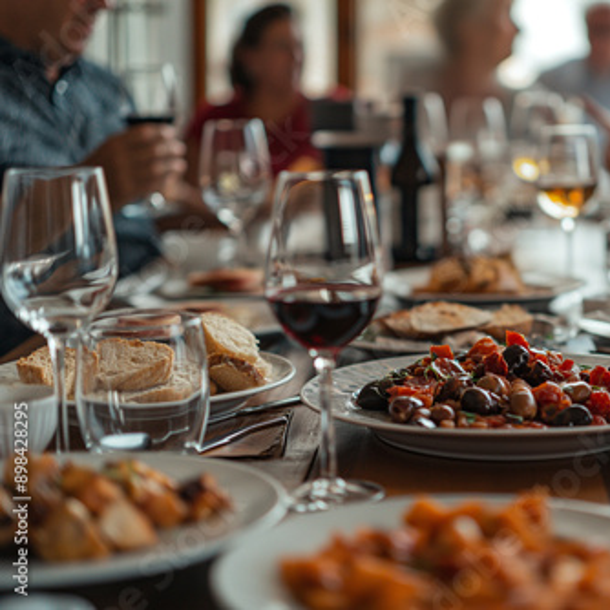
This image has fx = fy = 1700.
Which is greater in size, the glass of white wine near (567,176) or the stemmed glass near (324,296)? It's the stemmed glass.
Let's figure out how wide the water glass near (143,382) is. I'd estimate 0.086 meters.
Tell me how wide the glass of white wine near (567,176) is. The glass of white wine near (567,176): about 0.072 meters.
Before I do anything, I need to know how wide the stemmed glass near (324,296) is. Something like 0.072 meters.
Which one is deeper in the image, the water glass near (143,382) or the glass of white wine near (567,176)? I think the glass of white wine.
